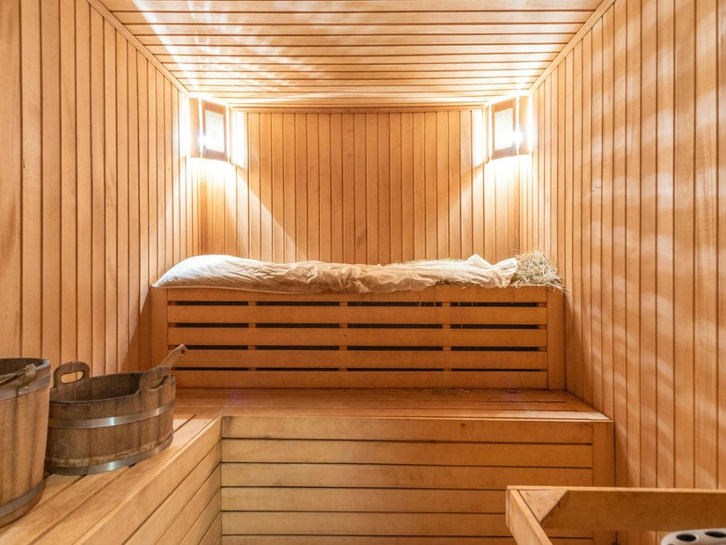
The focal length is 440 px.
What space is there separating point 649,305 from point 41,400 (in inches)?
89.5

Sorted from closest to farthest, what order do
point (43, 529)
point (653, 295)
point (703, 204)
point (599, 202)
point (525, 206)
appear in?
point (43, 529) < point (703, 204) < point (653, 295) < point (599, 202) < point (525, 206)

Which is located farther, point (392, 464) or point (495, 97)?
point (495, 97)

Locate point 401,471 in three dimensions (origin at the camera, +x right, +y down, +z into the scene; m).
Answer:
(0.19, 0.98, 2.20)

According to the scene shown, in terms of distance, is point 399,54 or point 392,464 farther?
point 399,54

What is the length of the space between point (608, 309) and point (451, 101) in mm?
2302

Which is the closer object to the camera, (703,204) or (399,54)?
(703,204)

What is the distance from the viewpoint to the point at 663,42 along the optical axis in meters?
1.81

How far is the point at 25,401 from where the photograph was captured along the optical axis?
1.21 m

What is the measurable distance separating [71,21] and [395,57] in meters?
1.79

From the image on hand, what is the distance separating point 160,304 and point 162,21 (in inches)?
64.3

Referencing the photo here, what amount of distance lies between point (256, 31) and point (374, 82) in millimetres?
1043

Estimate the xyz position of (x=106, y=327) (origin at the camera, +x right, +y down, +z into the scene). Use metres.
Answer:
(-1.37, 0.29, 2.39)

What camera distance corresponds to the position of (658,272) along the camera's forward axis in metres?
1.85

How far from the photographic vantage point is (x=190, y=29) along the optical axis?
2.55m

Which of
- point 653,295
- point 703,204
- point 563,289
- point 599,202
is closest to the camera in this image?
point 703,204

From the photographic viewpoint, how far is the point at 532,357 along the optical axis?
108 inches

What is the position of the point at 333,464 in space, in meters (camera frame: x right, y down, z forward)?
(-0.14, 0.96, 2.22)

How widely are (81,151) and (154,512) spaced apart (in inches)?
66.1

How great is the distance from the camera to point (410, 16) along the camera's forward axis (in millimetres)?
2404

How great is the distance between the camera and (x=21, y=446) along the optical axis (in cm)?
122

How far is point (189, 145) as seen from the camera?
3510 mm

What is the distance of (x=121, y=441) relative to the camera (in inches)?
63.9
